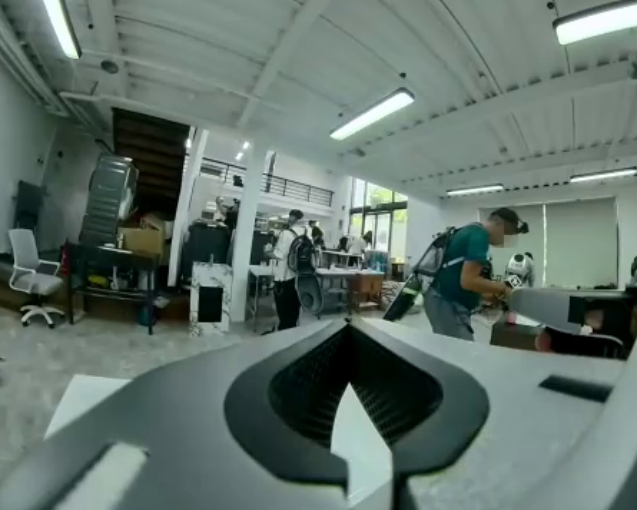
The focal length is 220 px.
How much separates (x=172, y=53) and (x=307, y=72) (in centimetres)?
138.8

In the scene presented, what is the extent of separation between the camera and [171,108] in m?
2.130

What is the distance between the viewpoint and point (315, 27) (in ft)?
3.636

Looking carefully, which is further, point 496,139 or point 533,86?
point 496,139

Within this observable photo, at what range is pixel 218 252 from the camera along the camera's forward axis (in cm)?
302.2

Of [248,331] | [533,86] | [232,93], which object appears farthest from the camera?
[248,331]

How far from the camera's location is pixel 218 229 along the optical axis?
9.861 feet

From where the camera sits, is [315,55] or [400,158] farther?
[400,158]

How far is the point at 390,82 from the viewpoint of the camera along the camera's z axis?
5.200 ft

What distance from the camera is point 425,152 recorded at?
9.639ft

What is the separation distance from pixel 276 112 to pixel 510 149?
343.6 cm

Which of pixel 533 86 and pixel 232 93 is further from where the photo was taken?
pixel 232 93

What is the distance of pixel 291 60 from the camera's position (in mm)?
1496

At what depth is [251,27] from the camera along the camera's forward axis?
1137mm

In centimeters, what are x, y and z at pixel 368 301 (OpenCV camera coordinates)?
(94.4, 91.5, 411.8)

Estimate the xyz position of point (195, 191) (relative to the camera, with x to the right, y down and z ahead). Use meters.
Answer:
(-2.225, -1.059, 3.561)

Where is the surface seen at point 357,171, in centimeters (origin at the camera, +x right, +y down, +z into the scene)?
(71.5, -158.3, 383.5)

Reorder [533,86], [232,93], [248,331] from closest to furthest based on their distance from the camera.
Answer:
[533,86], [232,93], [248,331]

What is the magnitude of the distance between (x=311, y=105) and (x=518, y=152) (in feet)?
10.439

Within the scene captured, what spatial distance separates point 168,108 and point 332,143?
2.414 m

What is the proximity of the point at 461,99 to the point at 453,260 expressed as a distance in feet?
5.894

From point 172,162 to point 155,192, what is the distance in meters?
0.702

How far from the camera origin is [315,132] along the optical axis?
283.8cm
